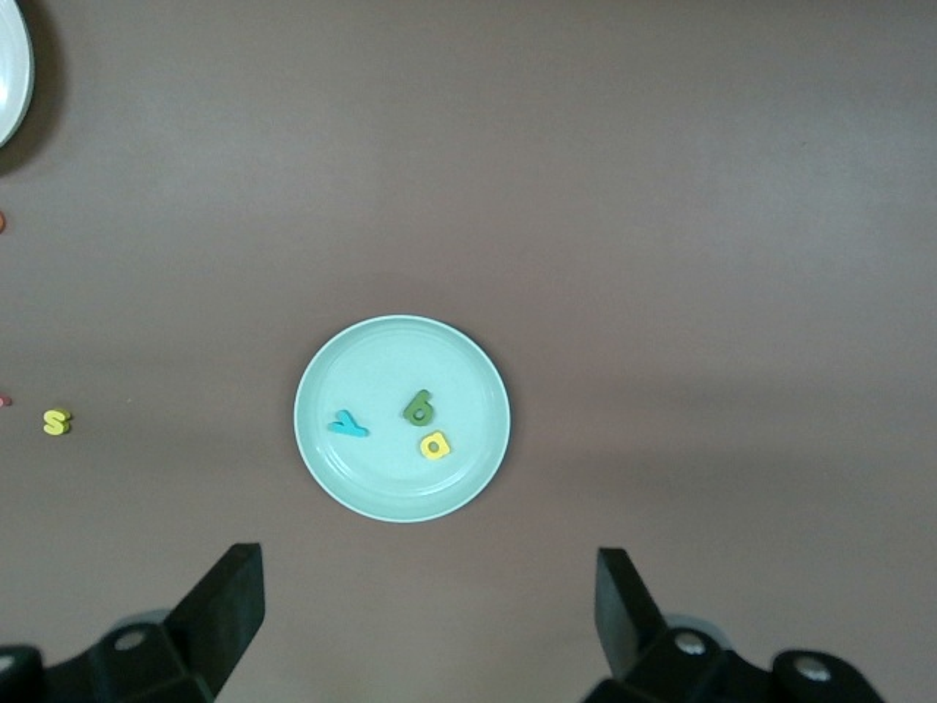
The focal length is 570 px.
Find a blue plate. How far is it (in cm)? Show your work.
Location: (401, 418)
Edge pixels: (295, 418), (508, 418)
Apparent size = 508 − 295 = 213 px
True size ≈ 19.8 cm
Depth = focal length × true size / apparent size = 570 × 19.8 / 213 = 53.0 cm
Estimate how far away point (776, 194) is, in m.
0.51
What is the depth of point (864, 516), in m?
0.56
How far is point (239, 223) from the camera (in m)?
0.51
